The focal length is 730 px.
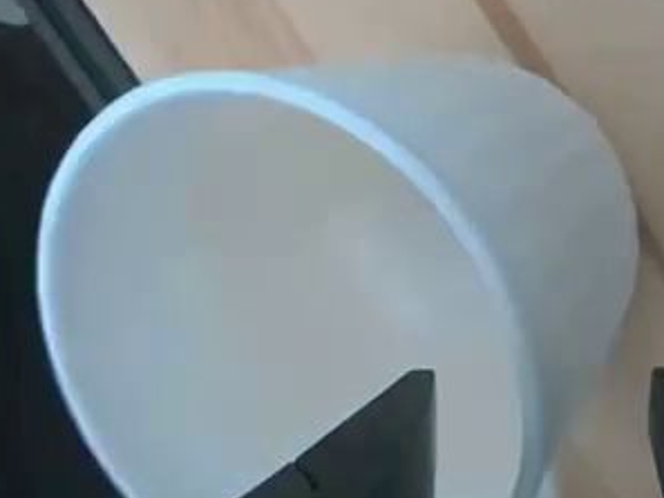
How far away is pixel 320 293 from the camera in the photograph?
0.160 m

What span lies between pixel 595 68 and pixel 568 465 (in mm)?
105

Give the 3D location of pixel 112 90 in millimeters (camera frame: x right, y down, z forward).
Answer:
(-64, -47, 235)

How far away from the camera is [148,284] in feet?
0.437

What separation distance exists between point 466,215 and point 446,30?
102mm

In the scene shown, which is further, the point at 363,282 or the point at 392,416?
the point at 363,282

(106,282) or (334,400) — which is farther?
(334,400)

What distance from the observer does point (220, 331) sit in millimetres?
145

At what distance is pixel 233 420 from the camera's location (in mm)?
141

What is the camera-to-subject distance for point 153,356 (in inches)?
5.36

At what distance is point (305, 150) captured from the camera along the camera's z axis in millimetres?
140

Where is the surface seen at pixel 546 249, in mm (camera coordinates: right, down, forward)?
(30, 0, 98)

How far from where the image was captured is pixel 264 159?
13.6 cm

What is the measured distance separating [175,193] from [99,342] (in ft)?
0.092

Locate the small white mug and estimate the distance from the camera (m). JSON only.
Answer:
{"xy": [336, 289], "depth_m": 0.162}

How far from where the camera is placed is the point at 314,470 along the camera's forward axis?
73mm

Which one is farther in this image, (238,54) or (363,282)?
(238,54)

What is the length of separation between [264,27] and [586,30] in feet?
0.289
